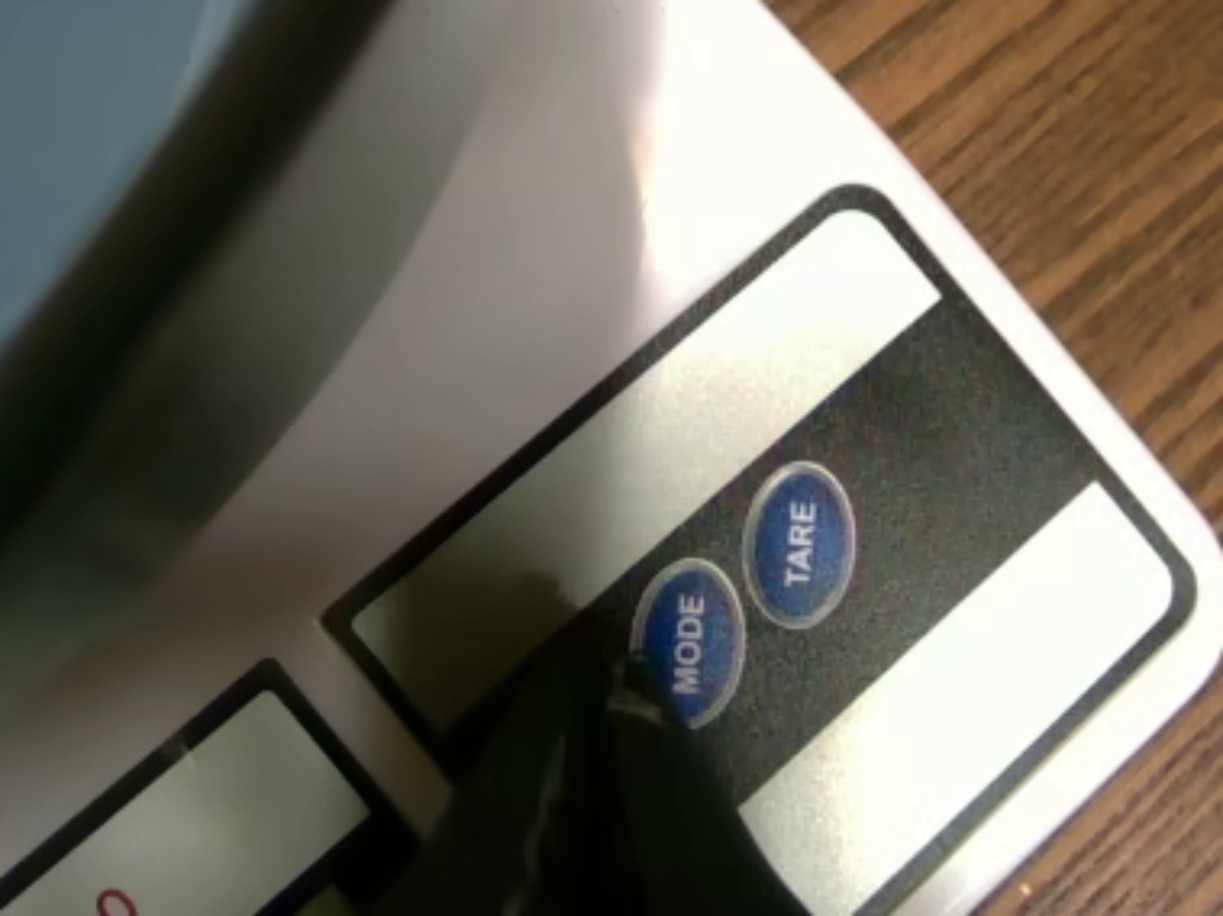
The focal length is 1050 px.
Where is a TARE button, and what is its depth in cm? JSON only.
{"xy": [801, 517], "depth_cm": 10.2}
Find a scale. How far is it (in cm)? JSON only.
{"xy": [708, 420], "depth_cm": 10.2}
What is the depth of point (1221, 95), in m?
0.130
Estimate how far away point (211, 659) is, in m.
0.096
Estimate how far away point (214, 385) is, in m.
0.101
